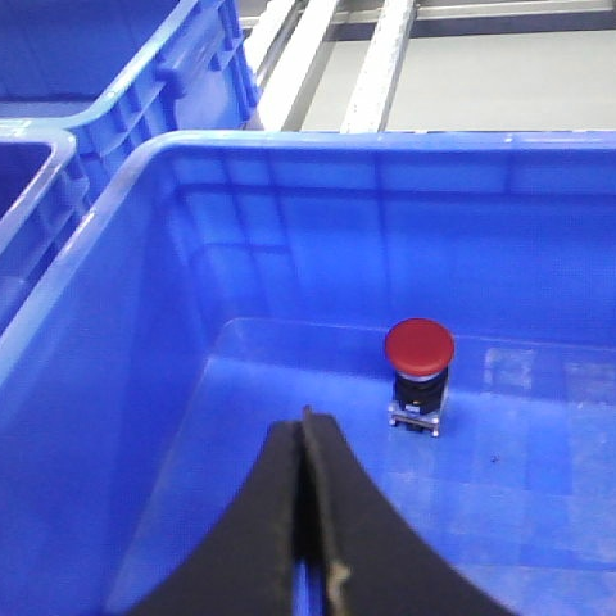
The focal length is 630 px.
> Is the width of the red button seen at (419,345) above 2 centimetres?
yep
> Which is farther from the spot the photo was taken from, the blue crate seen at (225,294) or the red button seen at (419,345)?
blue crate
